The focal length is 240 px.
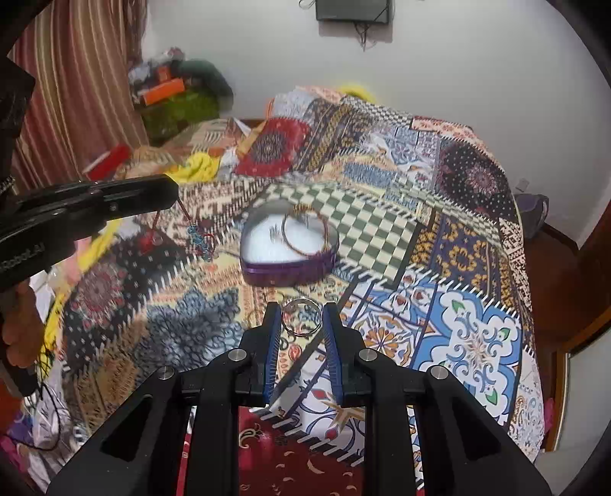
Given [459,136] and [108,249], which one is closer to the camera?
[108,249]

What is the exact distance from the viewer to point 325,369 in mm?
169

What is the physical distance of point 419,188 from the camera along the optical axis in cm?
38.7

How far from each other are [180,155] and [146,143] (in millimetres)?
997

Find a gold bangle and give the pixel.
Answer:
(305,234)

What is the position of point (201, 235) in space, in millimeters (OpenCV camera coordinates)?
(-128, -23, 295)

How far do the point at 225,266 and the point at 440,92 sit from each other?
55.64 inches

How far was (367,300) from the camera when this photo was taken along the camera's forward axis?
0.218 m

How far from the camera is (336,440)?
12.0 centimetres

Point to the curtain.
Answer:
(95, 82)

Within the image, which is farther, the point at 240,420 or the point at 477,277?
the point at 477,277

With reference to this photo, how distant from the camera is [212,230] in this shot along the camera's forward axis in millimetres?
299

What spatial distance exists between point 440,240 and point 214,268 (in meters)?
0.279

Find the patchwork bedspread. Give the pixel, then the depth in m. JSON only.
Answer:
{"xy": [439, 267], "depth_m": 0.241}

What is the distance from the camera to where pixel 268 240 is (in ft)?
0.792

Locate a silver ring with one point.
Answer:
(301, 317)

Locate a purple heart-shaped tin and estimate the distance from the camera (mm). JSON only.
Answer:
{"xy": [290, 267], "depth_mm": 213}

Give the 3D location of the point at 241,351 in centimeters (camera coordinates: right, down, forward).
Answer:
(-2.1, 3.6, 7.9)

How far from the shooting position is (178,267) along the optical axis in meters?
0.248

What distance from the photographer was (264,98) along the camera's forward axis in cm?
139.5

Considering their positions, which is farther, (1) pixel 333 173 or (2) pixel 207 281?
(1) pixel 333 173

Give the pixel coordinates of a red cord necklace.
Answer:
(194, 237)

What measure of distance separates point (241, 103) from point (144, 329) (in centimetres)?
177.4
